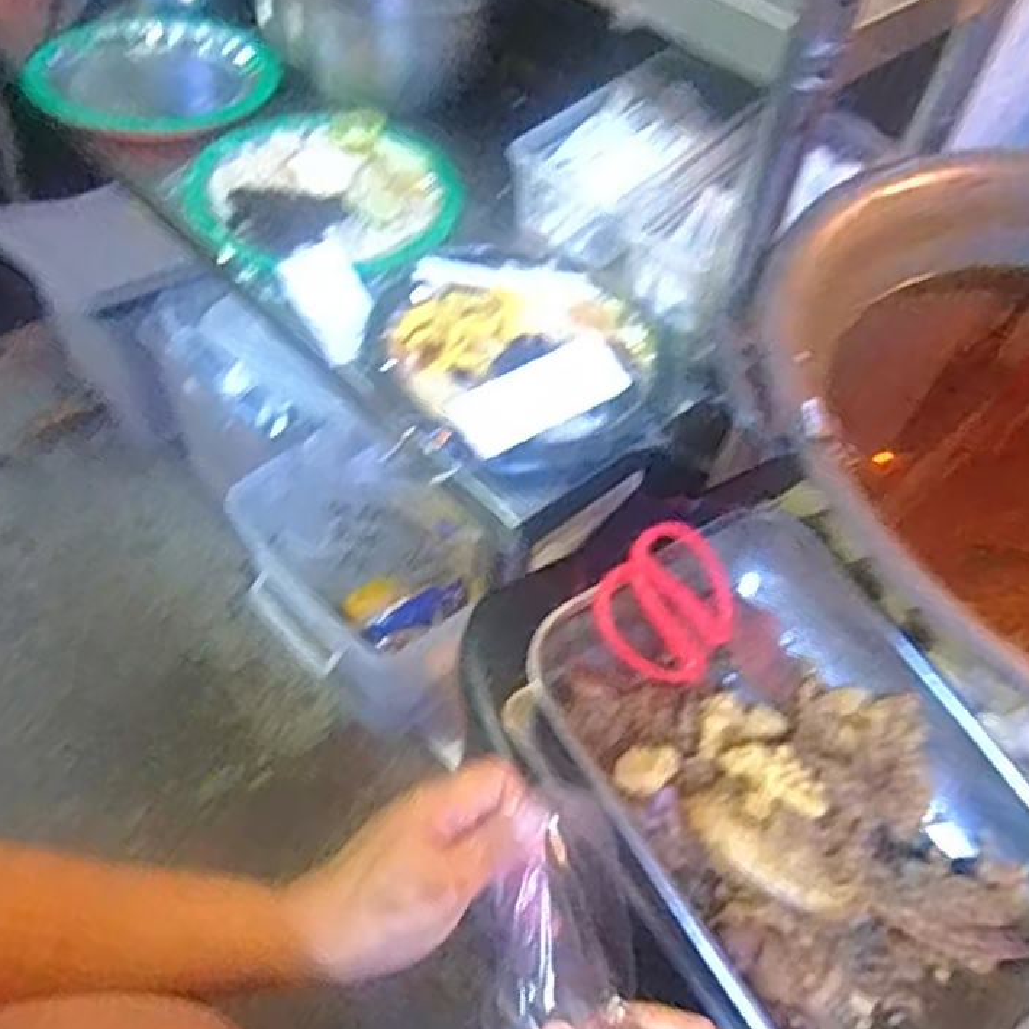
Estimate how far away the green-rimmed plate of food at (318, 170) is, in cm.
91.4
